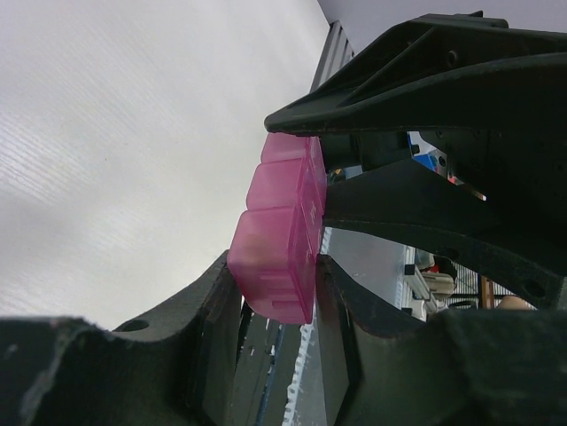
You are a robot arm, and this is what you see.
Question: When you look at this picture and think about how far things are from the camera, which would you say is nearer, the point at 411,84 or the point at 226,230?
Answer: The point at 411,84

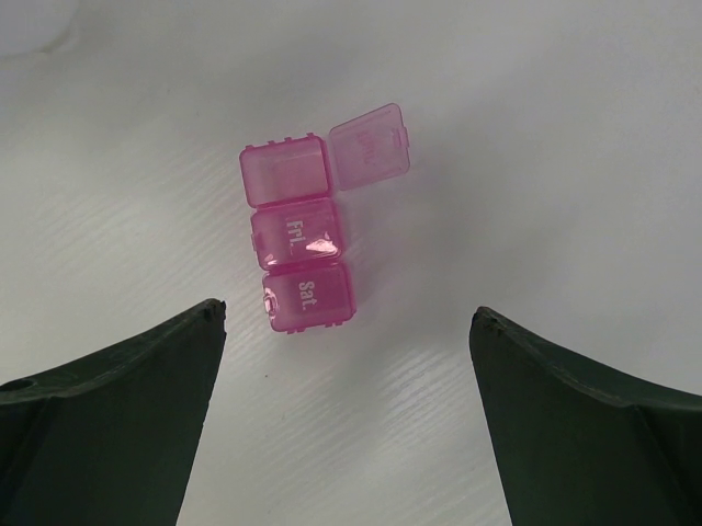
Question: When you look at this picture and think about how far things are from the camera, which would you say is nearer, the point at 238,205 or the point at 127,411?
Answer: The point at 127,411

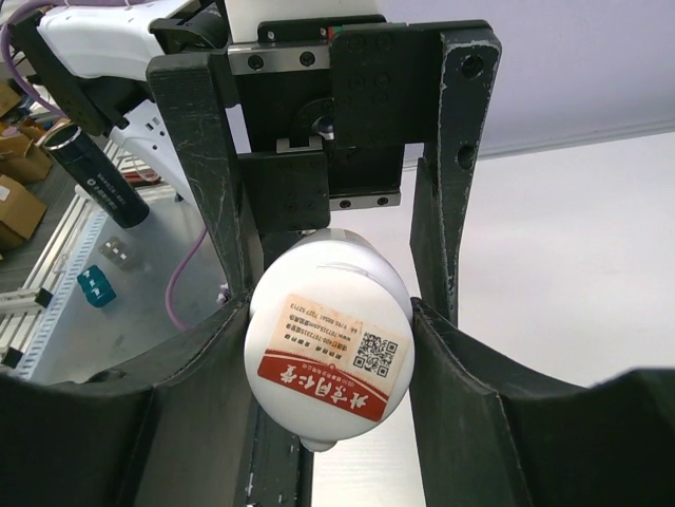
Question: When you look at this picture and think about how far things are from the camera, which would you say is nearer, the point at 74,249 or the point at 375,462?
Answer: The point at 375,462

